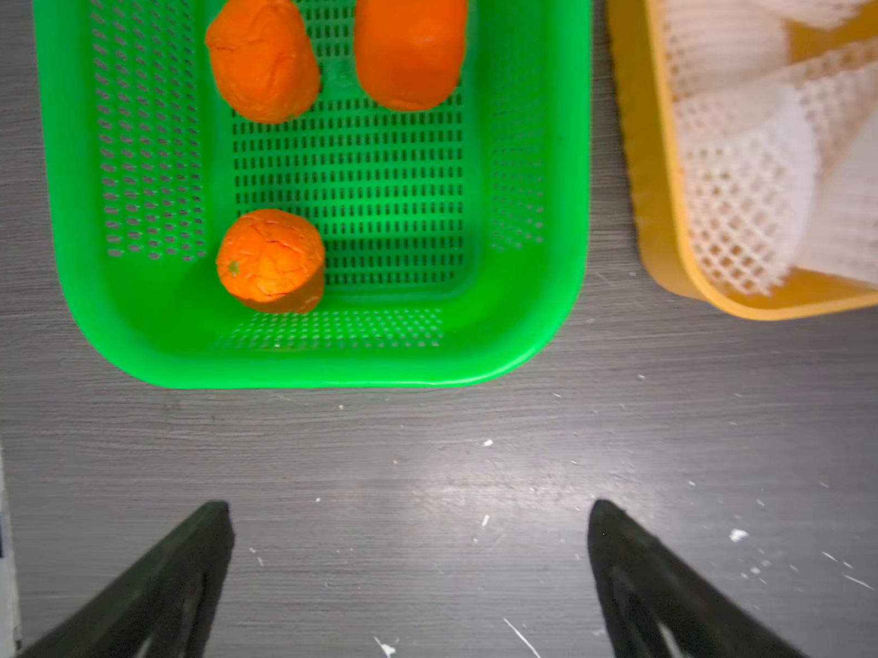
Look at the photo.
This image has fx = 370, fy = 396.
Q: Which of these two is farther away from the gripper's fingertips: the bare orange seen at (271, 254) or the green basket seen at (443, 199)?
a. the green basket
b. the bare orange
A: a
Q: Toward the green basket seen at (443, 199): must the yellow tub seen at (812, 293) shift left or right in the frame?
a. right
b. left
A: b
